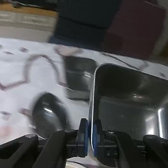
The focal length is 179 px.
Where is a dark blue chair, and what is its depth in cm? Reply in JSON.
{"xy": [87, 15], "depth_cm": 116.1}
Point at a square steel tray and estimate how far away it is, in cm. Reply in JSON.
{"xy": [140, 105], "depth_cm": 21.5}
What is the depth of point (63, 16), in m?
1.16
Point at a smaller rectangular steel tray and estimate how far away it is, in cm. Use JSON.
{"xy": [79, 72], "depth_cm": 54.3}
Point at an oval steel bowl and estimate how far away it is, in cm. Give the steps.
Location: (50, 115)
Edge pixels: (31, 121), (64, 108)
Size in the image = √((64 − 31)² + (121 − 108)²) = 35 px
True size ≈ 7.7 cm
Distance from the camera = focal length × true size / size in the image = 179 × 7.7 / 35 = 39.4 cm
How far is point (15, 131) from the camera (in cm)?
34.3
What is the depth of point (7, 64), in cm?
47.4
